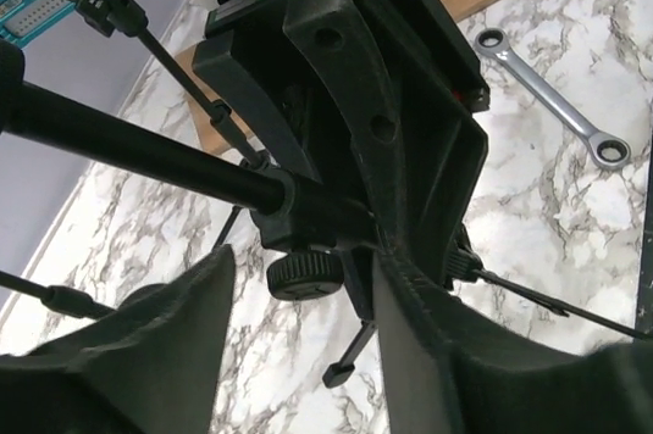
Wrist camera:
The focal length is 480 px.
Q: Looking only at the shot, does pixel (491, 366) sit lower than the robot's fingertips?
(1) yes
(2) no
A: 1
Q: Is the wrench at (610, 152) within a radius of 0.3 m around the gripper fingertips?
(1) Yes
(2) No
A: 2
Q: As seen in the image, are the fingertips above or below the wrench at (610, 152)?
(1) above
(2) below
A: 2
